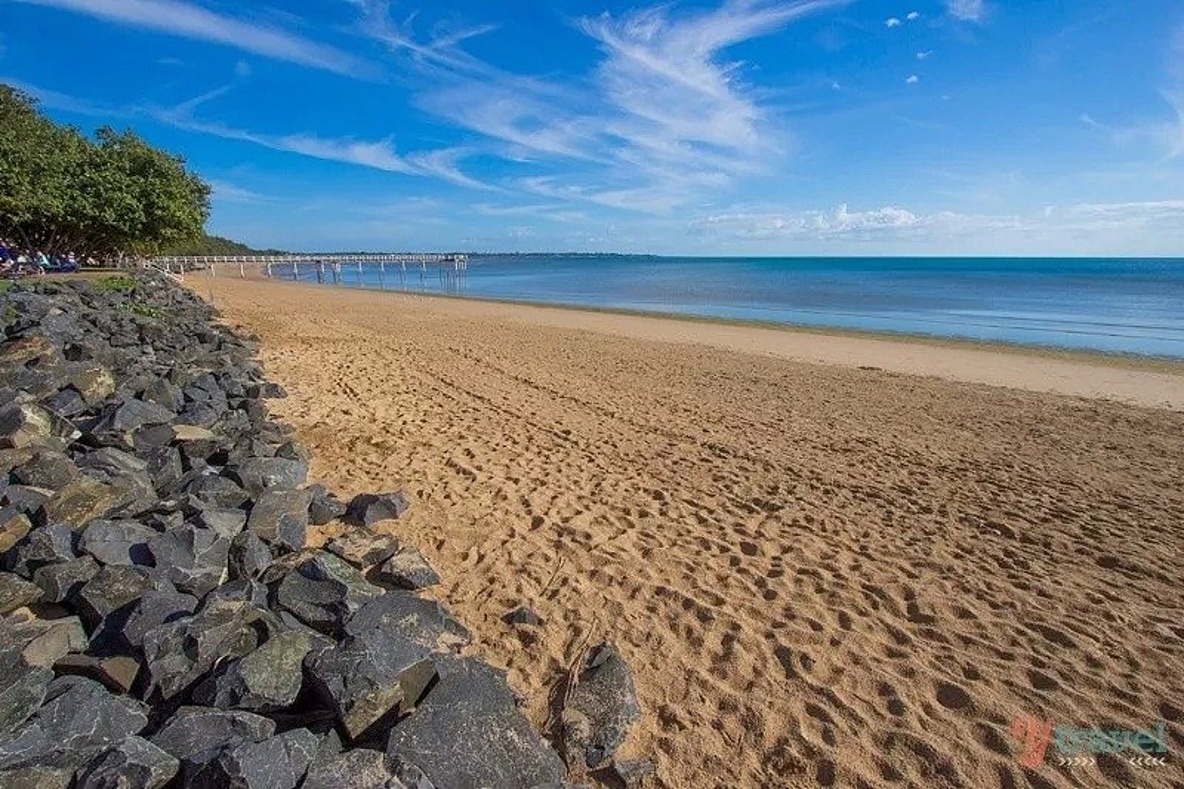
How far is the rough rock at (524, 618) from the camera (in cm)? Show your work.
Endpoints: (501, 618), (541, 619)
Actual span ≈ 27.7 cm
Apparent span = √((541 − 501)² + (619 − 618)²) = 40 px
Focal length ≈ 580 px
Distance = focal length × actual span ÷ apparent span = 580 × 27.7 ÷ 40 = 401.6 cm
